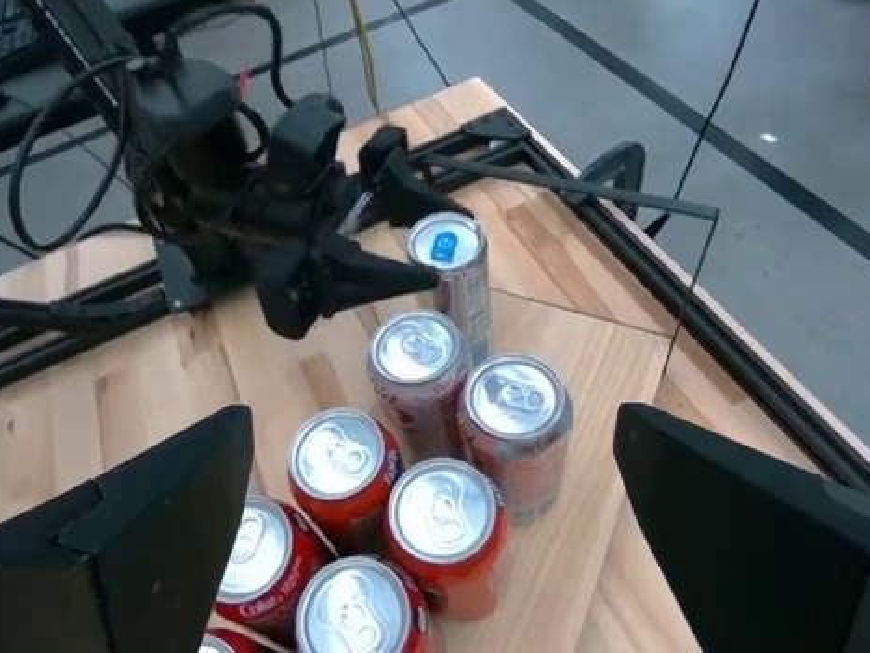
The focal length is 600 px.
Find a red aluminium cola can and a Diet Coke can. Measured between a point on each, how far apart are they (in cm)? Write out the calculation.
Red aluminium cola can: at (279, 549), depth ~ 30.6 cm
Diet Coke can: at (419, 358), depth ~ 35.7 cm
Gap in the image plane ~ 12.0 cm
Depth gap = 35.7 - 30.6 = 5.1 cm
Straight-line distance = sqrt(gap in the image plane**2 + depth gap**2) = sqrt(12.0**2 + 5.1**2) = 13.0 cm
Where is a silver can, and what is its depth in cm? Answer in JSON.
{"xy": [448, 237], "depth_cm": 39.8}
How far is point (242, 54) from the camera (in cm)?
261.0
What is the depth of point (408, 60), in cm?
239.8
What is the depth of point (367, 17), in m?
2.67
